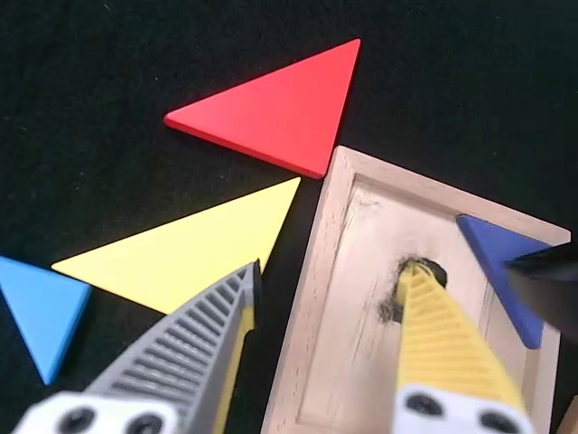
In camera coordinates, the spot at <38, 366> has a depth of 13.3 cm.
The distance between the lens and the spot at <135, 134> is 16.0 cm.
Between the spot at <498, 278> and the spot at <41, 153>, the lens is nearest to the spot at <41, 153>.
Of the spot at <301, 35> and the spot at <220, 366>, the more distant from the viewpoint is the spot at <301, 35>.
